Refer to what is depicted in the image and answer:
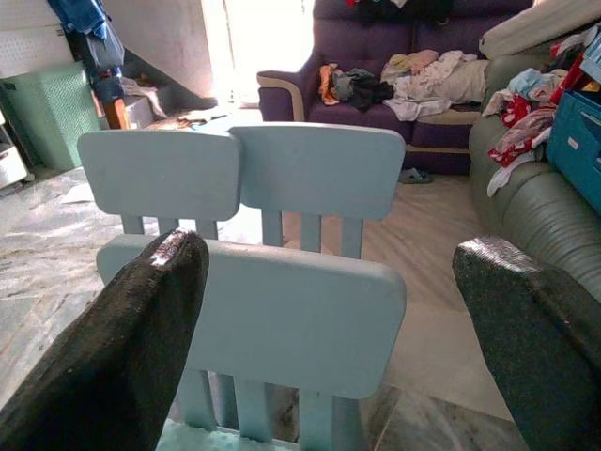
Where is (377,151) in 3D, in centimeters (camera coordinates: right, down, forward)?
(14.7, -13.2, 72.3)

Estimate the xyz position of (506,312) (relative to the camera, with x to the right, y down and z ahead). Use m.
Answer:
(0.043, 0.019, 0.079)

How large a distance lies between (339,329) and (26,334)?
3.849 feet

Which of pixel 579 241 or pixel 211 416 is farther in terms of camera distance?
pixel 579 241

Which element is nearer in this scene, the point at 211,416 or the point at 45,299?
the point at 211,416

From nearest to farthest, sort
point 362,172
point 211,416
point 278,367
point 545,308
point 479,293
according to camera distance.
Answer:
point 545,308 → point 479,293 → point 278,367 → point 211,416 → point 362,172

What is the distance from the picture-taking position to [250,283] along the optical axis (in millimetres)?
413

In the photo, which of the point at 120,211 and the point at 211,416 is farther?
the point at 120,211

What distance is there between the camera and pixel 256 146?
774mm

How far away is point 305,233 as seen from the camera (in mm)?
841

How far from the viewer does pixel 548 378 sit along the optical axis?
6.8 cm

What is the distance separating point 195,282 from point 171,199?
76.9cm

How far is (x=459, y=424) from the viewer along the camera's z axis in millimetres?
888

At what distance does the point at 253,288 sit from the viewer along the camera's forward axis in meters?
0.415

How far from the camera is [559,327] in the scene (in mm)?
65

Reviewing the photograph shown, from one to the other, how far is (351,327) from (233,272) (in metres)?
0.138

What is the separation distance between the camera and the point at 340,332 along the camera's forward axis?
0.414 metres

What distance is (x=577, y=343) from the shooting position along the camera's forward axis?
0.202 ft

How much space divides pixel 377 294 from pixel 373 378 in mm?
122

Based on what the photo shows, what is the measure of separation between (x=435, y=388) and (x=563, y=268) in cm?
42.6

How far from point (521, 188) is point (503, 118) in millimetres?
303

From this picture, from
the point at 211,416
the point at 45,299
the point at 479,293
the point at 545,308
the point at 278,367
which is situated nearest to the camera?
the point at 545,308

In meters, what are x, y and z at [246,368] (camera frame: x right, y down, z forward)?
(-0.067, 0.183, 0.481)
